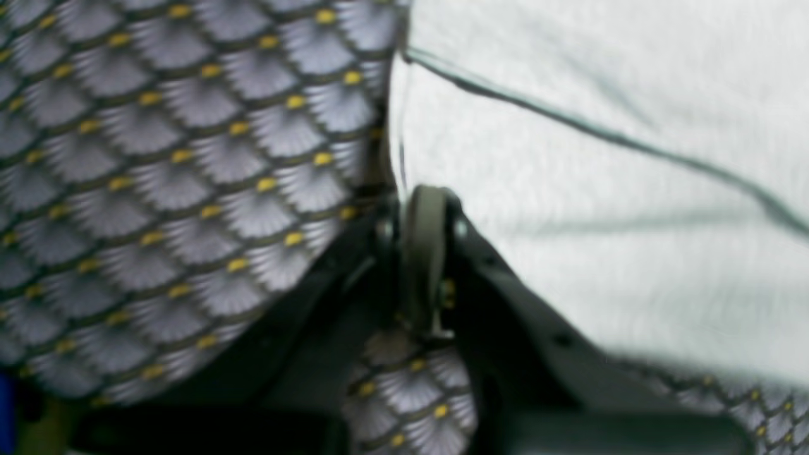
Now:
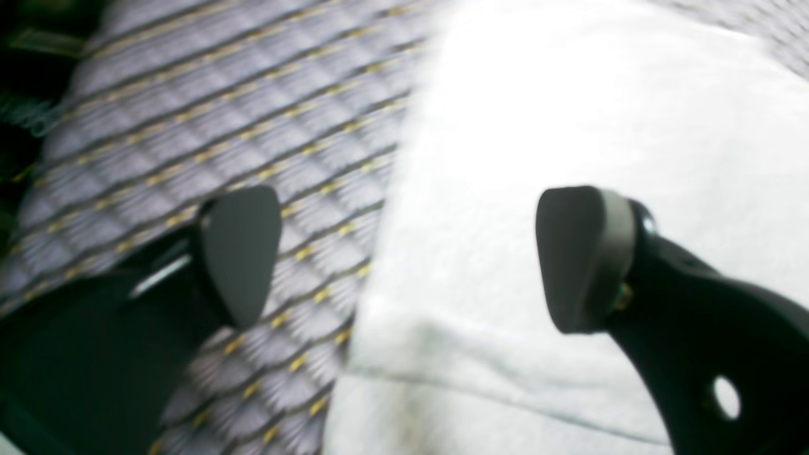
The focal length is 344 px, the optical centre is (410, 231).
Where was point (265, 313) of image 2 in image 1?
[184, 208]
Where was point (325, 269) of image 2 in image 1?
[262, 157]
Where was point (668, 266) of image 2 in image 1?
on the gripper
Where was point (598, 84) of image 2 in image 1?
out of view
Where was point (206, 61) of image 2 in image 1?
out of view
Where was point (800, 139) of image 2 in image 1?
out of view
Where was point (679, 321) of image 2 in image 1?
on the gripper
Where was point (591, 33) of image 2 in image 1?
out of view
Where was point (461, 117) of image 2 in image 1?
out of view
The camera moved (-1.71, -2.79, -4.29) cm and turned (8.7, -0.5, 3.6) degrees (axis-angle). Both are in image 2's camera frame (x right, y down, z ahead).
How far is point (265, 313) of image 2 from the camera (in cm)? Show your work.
Same point in image 1: (184, 208)
Lens distortion: small
With the camera's turn undone = (184, 208) rotated by (-8.7, 0.5, -3.6) degrees = (188, 274)
Shift in x = 188 − 265 = -77 px
Pixels from centre = 188 − 410 = -222 px
Depth = (focal length × move right − pixels from centre × move ahead) ÷ shift = (344 × (-1.71) − (-222) × (-4.29)) ÷ (-77) = (-588.24 − 952.38) ÷ (-77) = -1540.62 ÷ (-77) = 20.0 cm
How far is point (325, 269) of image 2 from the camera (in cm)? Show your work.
Same point in image 1: (262, 157)
Lens distortion: small
With the camera's turn undone = (262, 157) rotated by (-8.7, 0.5, -3.6) degrees = (266, 220)
Shift in x = 266 − 325 = -59 px
Pixels from centre = 266 − 410 = -144 px
Depth = (focal length × move right − pixels from centre × move ahead) ÷ shift = (344 × (-1.71) − (-144) × (-4.29)) ÷ (-59) = (-588.24 − 617.76) ÷ (-59) = -1206 ÷ (-59) = 20.4 cm
